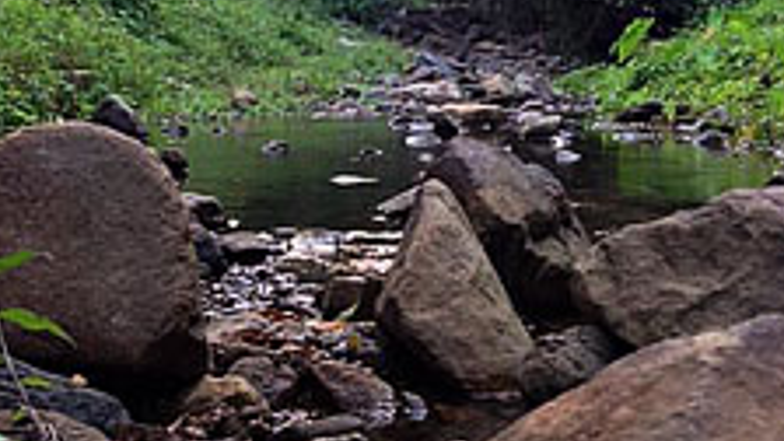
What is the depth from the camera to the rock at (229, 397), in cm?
276.2
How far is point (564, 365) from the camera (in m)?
2.729
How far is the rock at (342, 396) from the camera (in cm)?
284.4
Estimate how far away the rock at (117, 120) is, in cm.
675.8
